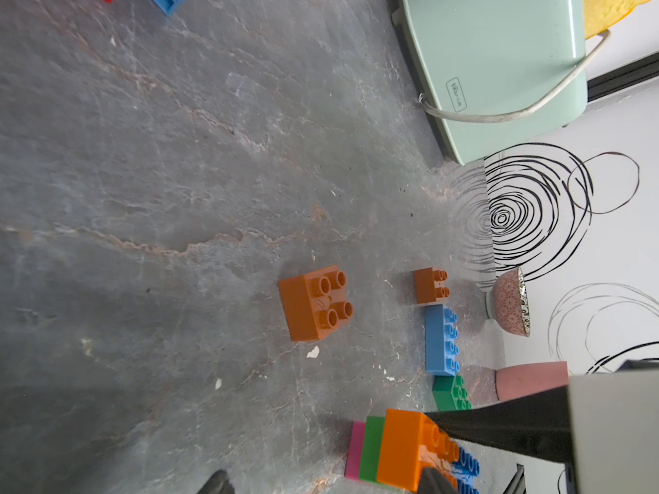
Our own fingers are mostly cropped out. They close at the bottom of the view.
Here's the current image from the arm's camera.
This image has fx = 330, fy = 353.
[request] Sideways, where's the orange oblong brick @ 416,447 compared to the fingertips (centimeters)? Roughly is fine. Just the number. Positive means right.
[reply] 4
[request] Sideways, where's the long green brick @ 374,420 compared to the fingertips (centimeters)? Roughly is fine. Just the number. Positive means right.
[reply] 3
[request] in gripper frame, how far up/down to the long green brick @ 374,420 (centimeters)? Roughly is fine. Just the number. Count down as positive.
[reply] 5
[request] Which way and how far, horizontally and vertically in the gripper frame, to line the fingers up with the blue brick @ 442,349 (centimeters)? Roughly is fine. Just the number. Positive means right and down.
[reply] (12, 10)
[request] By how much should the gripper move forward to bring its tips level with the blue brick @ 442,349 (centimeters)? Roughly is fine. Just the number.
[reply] 20
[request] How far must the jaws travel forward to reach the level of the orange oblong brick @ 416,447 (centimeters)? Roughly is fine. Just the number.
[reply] 4
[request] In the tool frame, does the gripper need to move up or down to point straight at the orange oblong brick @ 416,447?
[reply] down
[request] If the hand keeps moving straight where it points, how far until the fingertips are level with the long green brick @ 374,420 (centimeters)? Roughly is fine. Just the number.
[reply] 7
